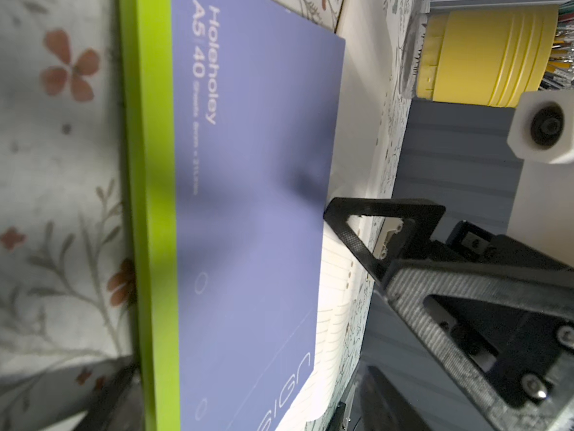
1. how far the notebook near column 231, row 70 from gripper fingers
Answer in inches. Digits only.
3.4
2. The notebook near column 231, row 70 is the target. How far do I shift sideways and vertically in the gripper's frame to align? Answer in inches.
0.2 left; 2.9 up
